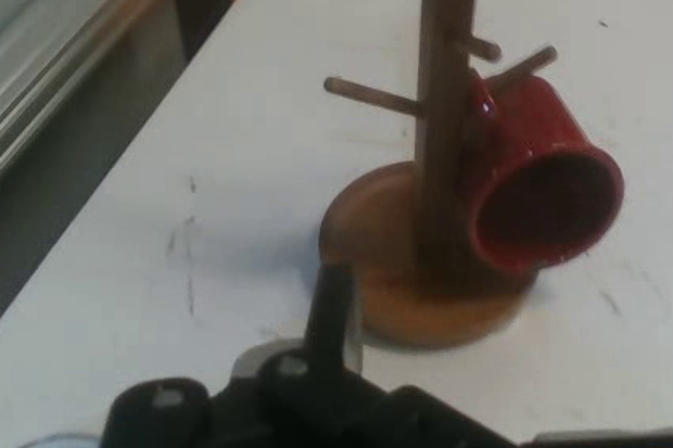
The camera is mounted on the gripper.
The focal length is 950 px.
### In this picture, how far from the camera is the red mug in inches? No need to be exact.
~25 in

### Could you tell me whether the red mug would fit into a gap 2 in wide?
no

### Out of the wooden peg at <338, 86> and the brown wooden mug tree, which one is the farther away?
the brown wooden mug tree

